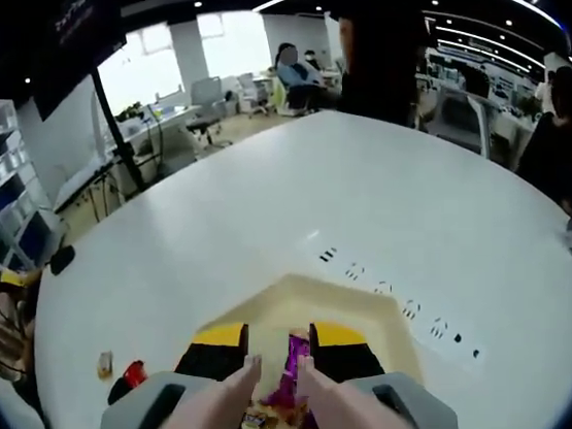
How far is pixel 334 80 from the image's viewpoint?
2.780m

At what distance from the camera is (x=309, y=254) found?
0.918 ft

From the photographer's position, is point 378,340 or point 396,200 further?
point 396,200

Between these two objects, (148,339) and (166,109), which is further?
(166,109)

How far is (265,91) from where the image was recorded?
3836mm

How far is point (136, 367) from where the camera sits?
0.513 feet

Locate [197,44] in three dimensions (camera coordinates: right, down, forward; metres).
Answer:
(-1.838, -3.643, 3.319)

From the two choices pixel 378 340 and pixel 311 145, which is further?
pixel 311 145

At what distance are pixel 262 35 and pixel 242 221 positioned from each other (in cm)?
572.9

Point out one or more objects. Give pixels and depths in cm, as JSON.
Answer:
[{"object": "purple-wrapped candy", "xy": [292, 372], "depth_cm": 14.5}, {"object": "cream container", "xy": [364, 312], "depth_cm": 19.2}]

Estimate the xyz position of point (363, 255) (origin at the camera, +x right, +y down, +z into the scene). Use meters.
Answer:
(0.099, 0.052, 0.265)

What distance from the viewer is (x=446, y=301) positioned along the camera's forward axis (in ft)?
0.622

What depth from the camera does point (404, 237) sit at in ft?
0.905

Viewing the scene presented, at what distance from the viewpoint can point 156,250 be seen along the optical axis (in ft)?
1.060

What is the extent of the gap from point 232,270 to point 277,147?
391 millimetres

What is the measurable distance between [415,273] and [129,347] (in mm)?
377

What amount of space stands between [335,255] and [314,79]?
8.202 feet

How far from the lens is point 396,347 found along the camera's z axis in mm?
155
